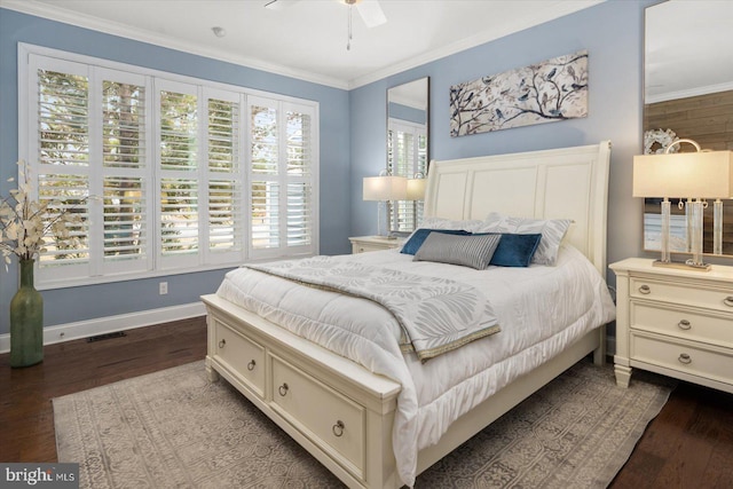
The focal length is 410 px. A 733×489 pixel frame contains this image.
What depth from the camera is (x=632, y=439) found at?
6.52 feet

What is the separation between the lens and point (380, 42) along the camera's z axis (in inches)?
158

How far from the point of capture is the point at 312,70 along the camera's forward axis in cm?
483

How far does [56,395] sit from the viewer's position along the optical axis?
2486 millimetres

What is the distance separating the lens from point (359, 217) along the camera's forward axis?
5.31 meters

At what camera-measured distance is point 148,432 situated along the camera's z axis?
6.84 feet

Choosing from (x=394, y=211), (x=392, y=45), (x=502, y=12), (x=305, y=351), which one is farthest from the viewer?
(x=394, y=211)

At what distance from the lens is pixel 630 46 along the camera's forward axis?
2912mm

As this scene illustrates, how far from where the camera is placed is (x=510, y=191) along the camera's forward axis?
3.44 metres

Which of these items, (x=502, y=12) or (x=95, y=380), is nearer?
(x=95, y=380)

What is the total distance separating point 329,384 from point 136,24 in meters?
3.69

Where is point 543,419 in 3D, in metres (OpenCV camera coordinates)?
(0.95, 0.94, 2.18)

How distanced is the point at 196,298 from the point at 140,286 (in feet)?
1.81

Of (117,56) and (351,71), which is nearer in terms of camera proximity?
(117,56)

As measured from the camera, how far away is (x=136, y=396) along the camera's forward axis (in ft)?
8.11

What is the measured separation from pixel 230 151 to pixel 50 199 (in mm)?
1634

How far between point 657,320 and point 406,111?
10.4 ft

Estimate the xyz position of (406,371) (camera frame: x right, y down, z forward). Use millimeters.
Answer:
(141, 454, 1449)

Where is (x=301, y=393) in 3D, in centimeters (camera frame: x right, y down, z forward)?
(-29, 66, 180)

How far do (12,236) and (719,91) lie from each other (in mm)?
4765

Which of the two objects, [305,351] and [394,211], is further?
[394,211]

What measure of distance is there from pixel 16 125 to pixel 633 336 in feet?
15.3

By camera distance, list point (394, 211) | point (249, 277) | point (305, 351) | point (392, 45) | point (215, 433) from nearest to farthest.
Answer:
point (305, 351) → point (215, 433) → point (249, 277) → point (392, 45) → point (394, 211)
